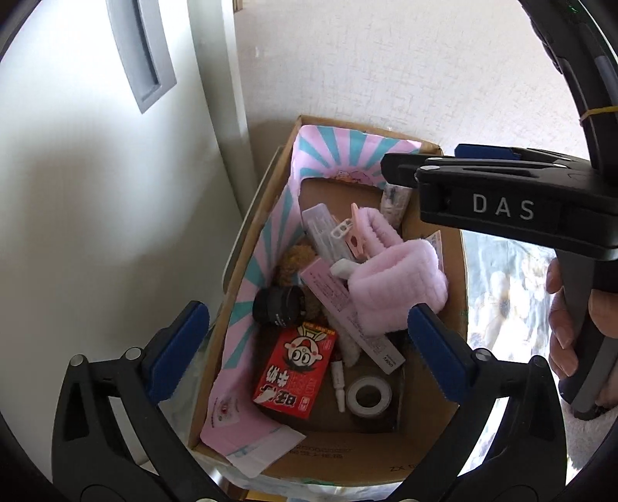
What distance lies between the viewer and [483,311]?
0.246 meters

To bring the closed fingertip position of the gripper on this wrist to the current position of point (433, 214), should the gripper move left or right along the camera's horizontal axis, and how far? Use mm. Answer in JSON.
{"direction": "right", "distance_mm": 52}

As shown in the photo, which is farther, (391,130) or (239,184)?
(239,184)

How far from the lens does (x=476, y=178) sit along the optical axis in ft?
0.230

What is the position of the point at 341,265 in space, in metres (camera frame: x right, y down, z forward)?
(0.026, 0.023, 0.190)

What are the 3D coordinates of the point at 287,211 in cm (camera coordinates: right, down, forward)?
(-1.9, -2.3, 21.5)

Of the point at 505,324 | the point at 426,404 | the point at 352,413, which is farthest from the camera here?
the point at 505,324

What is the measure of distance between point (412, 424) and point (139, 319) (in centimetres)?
25.9

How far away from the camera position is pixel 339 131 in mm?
243

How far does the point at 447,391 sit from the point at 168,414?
28.9 centimetres

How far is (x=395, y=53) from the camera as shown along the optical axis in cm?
16.5

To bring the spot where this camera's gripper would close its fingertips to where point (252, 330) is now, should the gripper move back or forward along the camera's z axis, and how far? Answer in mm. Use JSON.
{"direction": "forward", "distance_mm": 53}

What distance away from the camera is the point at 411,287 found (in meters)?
0.154

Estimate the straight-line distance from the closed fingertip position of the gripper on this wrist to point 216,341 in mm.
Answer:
67

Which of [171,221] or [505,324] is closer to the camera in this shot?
[171,221]

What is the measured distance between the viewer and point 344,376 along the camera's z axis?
0.203 m

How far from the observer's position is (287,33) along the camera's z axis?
168mm

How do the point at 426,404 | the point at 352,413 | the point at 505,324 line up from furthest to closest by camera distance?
the point at 505,324 → the point at 352,413 → the point at 426,404

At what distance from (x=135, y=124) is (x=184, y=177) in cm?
8.4

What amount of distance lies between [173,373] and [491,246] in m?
0.404

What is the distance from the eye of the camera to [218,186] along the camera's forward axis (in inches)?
11.08

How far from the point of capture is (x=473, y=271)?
0.273m

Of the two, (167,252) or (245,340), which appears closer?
(245,340)

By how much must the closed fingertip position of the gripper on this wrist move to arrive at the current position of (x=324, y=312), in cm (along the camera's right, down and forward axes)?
(1.4, 3.3, 7.6)

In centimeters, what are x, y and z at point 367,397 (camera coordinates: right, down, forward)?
(5.8, 16.0, 19.2)

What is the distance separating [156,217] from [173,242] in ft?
0.130

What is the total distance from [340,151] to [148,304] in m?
0.264
